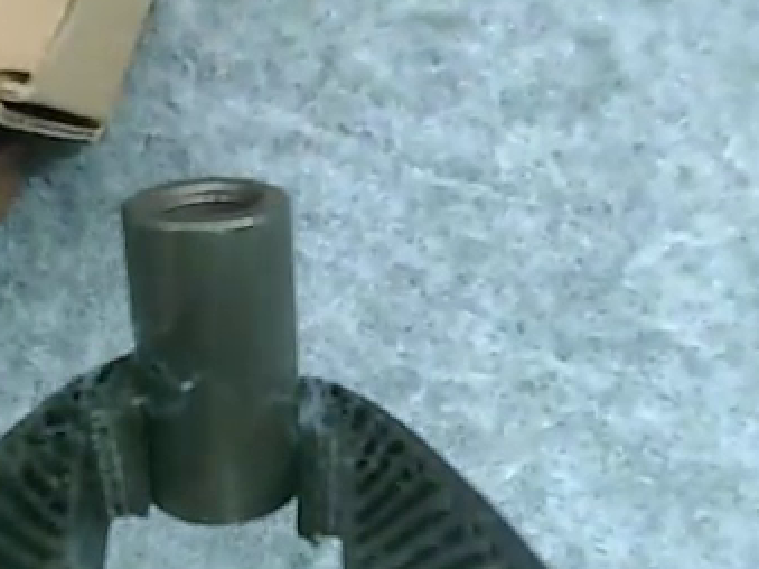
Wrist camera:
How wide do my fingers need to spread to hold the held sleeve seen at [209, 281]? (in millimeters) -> 16 mm
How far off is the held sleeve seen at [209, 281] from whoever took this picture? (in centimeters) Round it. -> 10 cm
